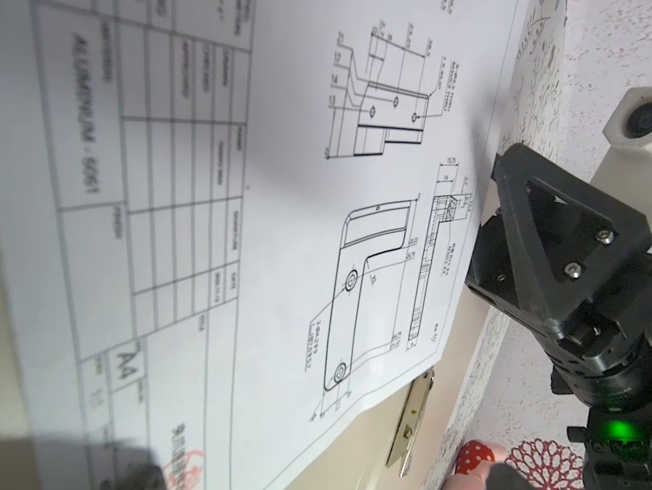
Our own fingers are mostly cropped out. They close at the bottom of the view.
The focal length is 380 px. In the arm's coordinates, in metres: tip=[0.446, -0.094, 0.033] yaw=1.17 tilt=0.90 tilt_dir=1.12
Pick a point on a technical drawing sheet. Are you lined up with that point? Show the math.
Technical drawing sheet: pixel (237, 92)
Going straight down, the gripper lands at: (233, 414)
Error right in the image ≈ 0.013 m
Error up in the image ≈ 0.080 m
Image right, in the arm's axes = (cos(yaw), sin(yaw)) = (cos(1.17), sin(1.17)) = (0.390, 0.921)
Image up, in the arm's axes = (-sin(yaw), cos(yaw)) = (-0.921, 0.390)
Move = error right · image right + error up · image up = 0.013 · (0.390, 0.921) + 0.080 · (-0.921, 0.390) = (-0.069, 0.043) m
Goal = tip + move = (0.446, -0.094) + (-0.069, 0.043) = (0.377, -0.051) m
Distance to move = √((-0.069)² + 0.043²) = 0.081 m
Lined up (within 0.02 m)? 0.081 ≥ 0.02, so no
